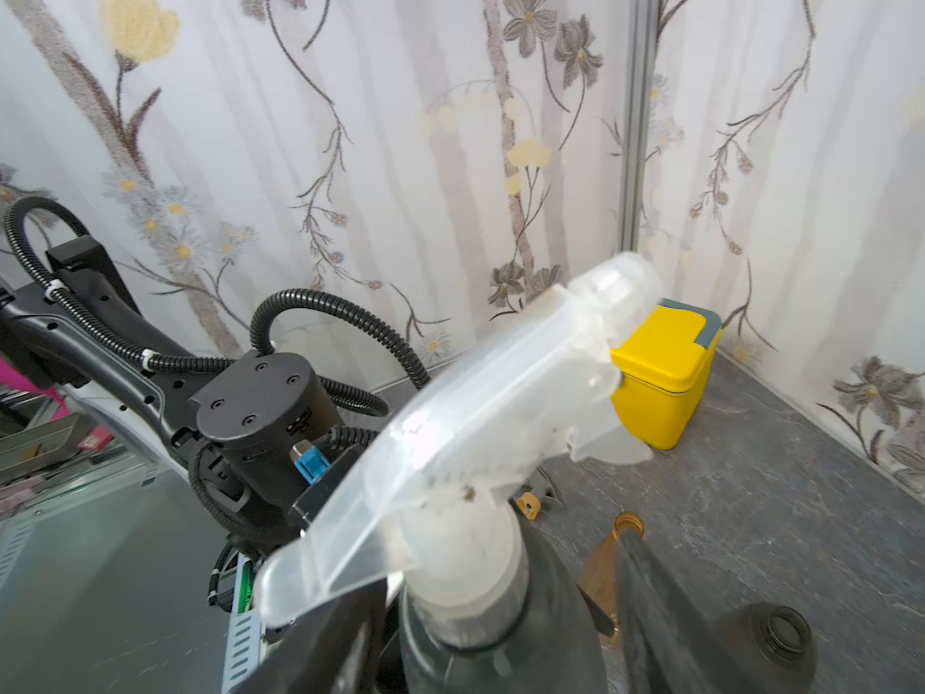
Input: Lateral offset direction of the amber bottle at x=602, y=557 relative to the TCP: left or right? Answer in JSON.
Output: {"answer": "right"}
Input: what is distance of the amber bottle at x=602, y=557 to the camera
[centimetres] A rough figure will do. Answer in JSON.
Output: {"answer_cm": 8}
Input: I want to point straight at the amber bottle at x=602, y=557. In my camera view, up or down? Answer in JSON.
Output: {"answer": "up"}
